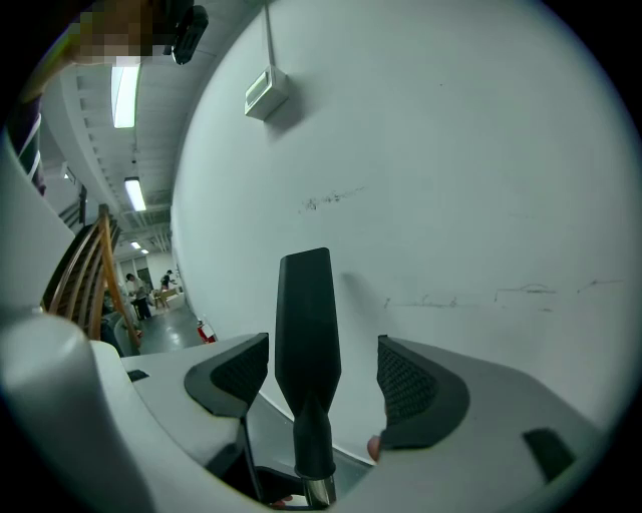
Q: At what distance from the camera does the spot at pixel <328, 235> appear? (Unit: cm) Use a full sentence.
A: Seen from the camera, the spot at pixel <328, 235> lies at a depth of 22.4 cm.
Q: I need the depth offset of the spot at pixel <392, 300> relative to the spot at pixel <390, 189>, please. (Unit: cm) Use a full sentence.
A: Taking the spot at pixel <390, 189> as the reference, the spot at pixel <392, 300> is farther away by 2.7 cm.
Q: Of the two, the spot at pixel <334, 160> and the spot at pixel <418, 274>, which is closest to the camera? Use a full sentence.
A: Of the spot at pixel <334, 160> and the spot at pixel <418, 274>, the lower depth value goes to the spot at pixel <418, 274>.
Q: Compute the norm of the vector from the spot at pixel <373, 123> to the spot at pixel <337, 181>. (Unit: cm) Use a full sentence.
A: A straight line from the spot at pixel <373, 123> to the spot at pixel <337, 181> would be 9.1 cm long.
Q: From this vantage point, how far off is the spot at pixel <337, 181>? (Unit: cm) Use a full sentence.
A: Seen from the camera, the spot at pixel <337, 181> lies at a depth of 19.6 cm.
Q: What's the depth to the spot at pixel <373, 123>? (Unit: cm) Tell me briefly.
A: The depth of the spot at pixel <373, 123> is 14.6 cm.
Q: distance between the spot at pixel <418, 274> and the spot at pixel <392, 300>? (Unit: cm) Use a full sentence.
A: Taking depth into account, the spot at pixel <418, 274> and the spot at pixel <392, 300> are 4.9 cm apart.
